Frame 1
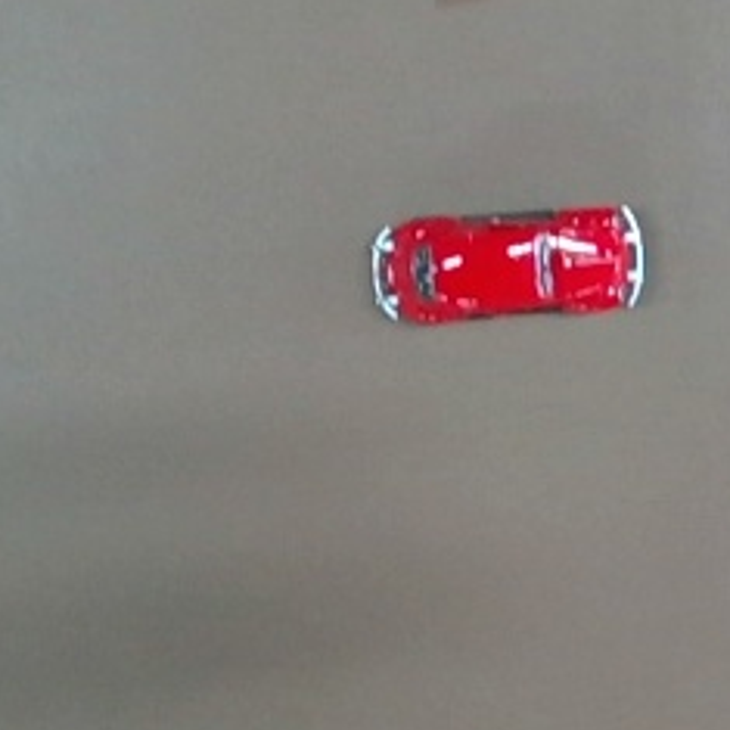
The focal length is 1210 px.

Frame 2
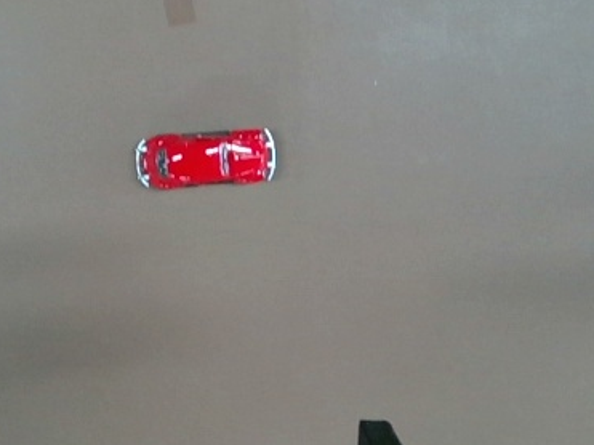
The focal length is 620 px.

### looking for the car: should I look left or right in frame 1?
right

